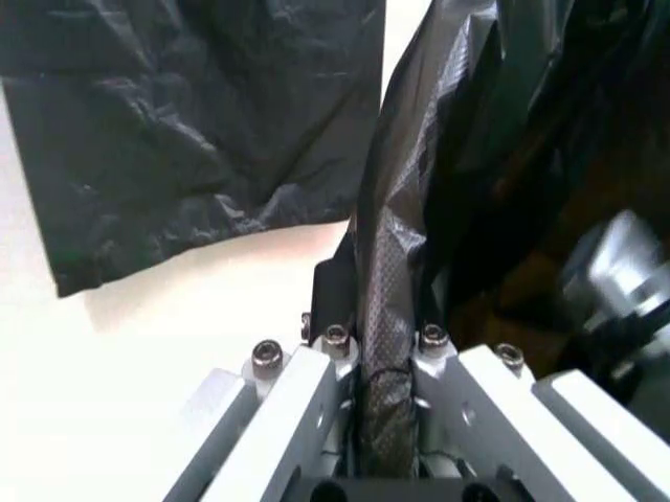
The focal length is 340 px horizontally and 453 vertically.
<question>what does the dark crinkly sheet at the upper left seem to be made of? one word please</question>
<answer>plastic</answer>
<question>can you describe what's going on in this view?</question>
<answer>a gripper with pale metal fingers is at the bottom of the view, with some bunched, shiny black material between its fingers. another dark, crinkly sheet lies on a pale surface at the upper left. on the right there's a dark opening with something blurry and silvery near the edge.</answer>
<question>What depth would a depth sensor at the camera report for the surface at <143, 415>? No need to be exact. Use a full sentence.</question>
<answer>The camera's distance to the surface at <143, 415> comes out to 0.39 m.</answer>
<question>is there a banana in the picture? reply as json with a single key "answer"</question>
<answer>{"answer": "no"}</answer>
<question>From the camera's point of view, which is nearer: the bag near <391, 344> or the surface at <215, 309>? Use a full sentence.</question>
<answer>Of the bag near <391, 344> and the surface at <215, 309>, the camera is closer to the bag near <391, 344>.</answer>
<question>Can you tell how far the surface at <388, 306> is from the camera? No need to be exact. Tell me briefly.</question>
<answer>The camera depth at the surface at <388, 306> is 0.09 m.</answer>
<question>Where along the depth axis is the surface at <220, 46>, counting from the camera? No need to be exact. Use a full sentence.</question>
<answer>Seen from the camera, the surface at <220, 46> lies at a depth of 0.30 m.</answer>
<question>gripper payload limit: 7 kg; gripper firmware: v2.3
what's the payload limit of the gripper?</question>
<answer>the gripper's payload limit is 7 kg.</answer>
